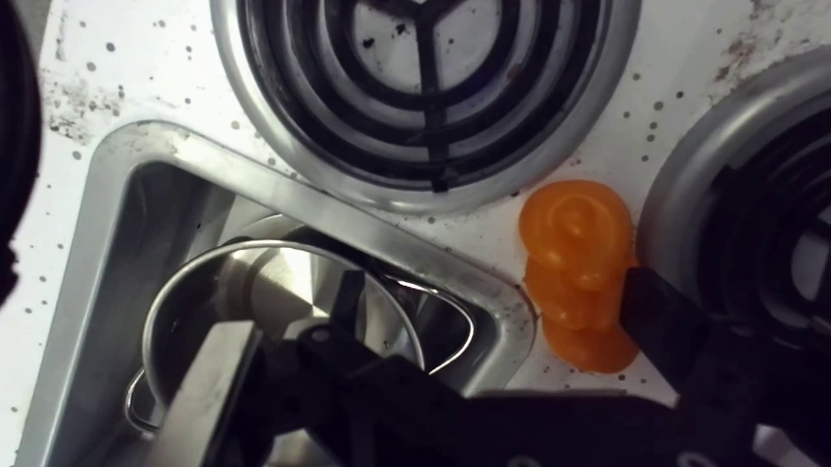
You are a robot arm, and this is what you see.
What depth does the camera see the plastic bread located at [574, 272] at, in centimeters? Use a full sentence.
The plastic bread located at [574, 272] has a depth from the camera of 15.7 cm.
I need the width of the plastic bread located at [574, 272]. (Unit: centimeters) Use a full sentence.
The physical width of the plastic bread located at [574, 272] comes out to 3.4 cm.
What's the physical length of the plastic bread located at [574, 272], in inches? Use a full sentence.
In the real world, the longest dimension of the plastic bread located at [574, 272] is about 2.8 in.
